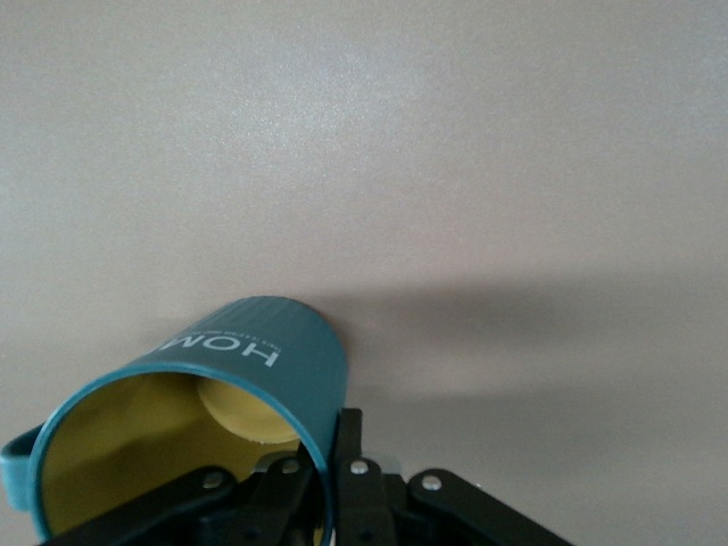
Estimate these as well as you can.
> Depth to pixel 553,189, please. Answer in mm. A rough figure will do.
192mm.
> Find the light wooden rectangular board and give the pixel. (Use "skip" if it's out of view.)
skip
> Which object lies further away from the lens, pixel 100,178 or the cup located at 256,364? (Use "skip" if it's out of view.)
Pixel 100,178.
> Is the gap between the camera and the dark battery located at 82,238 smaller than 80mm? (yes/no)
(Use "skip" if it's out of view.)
skip
